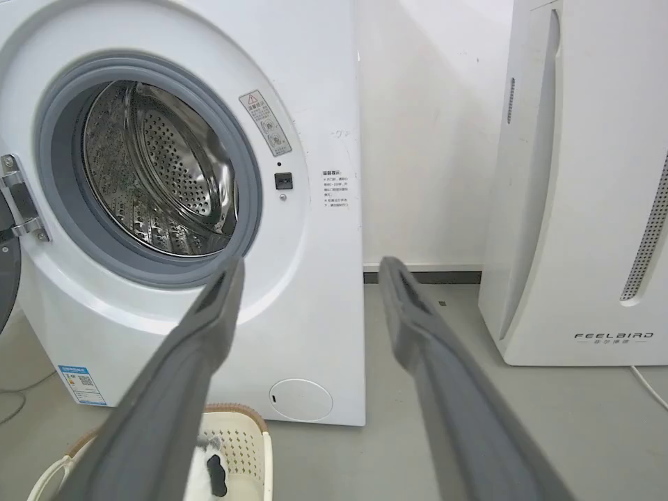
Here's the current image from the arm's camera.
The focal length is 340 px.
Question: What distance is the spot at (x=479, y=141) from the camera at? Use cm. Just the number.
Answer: 84.3

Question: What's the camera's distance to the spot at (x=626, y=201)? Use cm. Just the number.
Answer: 53.5

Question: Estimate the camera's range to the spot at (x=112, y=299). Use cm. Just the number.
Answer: 55.2

